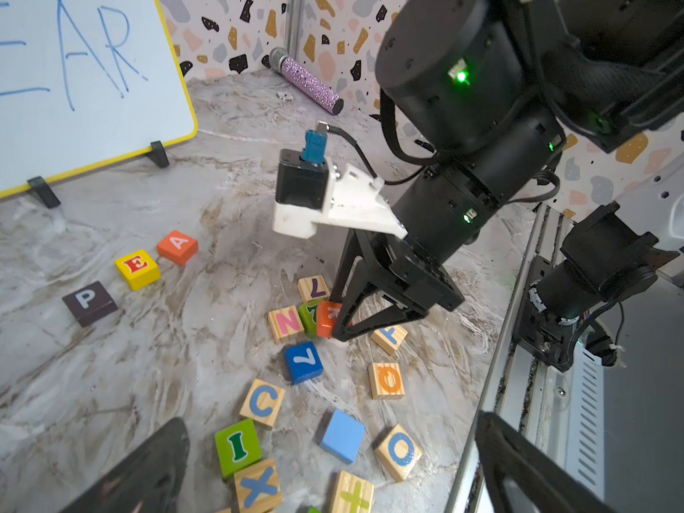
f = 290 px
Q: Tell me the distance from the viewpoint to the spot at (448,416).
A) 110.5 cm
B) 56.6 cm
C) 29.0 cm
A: C)
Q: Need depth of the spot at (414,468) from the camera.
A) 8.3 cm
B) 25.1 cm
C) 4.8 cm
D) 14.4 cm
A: B)
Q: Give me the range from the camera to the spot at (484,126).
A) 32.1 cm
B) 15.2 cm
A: B)
